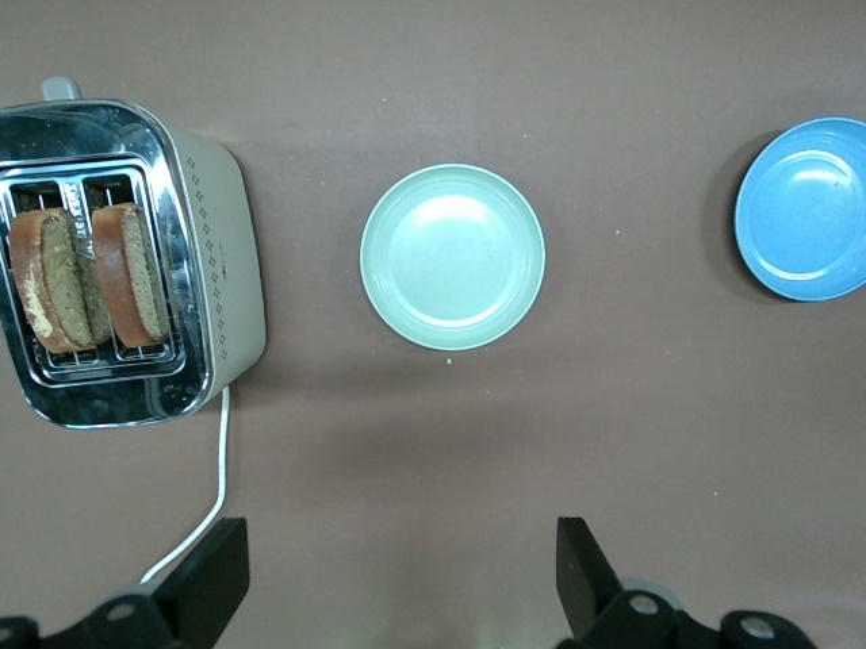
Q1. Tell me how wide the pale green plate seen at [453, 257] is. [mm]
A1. 200 mm.

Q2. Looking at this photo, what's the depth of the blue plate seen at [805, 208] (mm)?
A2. 585 mm.

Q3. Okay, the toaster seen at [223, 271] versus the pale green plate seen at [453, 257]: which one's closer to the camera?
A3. The toaster.

